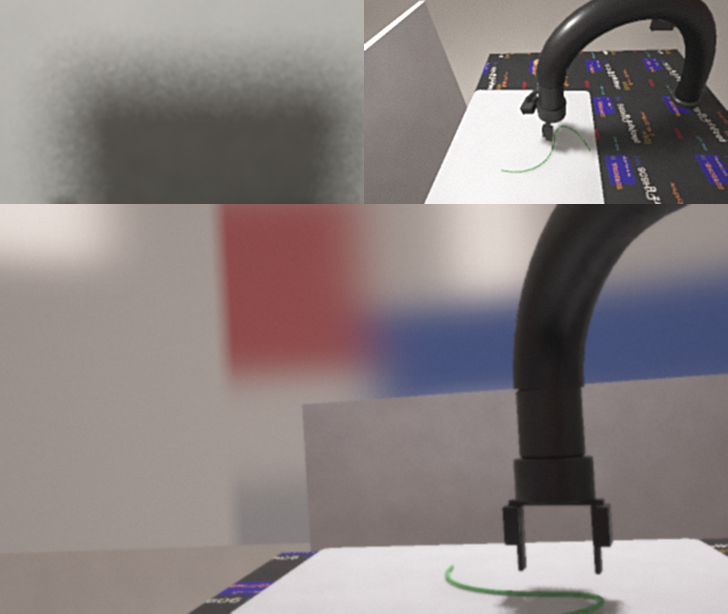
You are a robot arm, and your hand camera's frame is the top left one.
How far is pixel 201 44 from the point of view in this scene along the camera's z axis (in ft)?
0.372

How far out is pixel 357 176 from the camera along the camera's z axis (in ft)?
0.397

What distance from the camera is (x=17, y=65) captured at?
116mm

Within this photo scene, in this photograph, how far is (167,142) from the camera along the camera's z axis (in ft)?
0.392

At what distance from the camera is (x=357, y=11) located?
11.1 centimetres

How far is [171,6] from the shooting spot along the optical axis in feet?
0.366

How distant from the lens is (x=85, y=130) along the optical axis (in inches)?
4.69

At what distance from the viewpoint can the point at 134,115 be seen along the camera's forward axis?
0.387 ft

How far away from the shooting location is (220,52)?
0.114 meters
